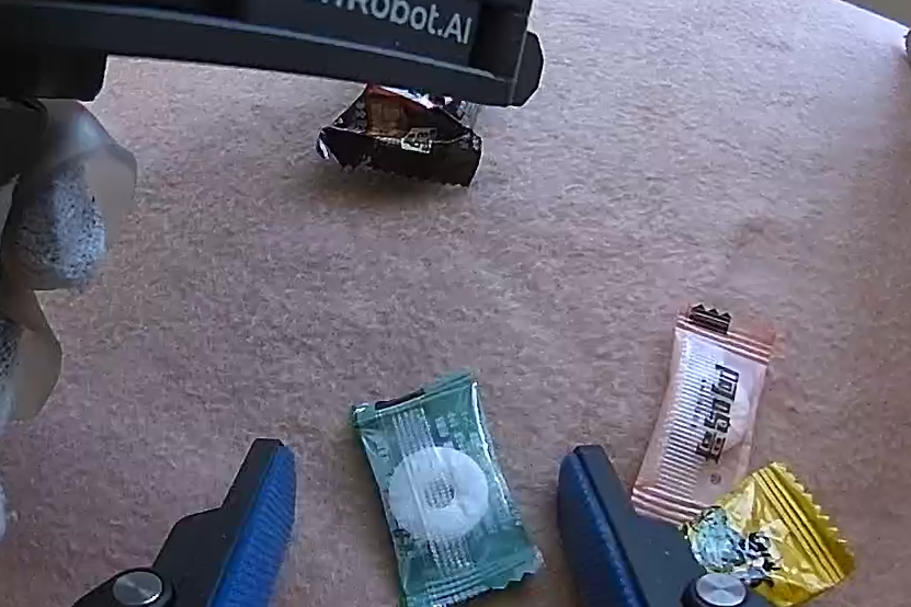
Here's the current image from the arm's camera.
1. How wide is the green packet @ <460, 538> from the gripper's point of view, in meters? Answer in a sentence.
The width of the green packet @ <460, 538> is 0.02 m.
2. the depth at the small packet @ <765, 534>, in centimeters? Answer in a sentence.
The small packet @ <765, 534> lies at roughly 10 cm from the camera.
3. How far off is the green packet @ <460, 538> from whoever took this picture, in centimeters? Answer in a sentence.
The green packet @ <460, 538> sits 11 cm from the camera.
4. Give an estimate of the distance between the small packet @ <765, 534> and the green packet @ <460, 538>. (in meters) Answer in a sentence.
In the real scene, the small packet @ <765, 534> and the green packet @ <460, 538> are separated by 0.06 m, point to point.
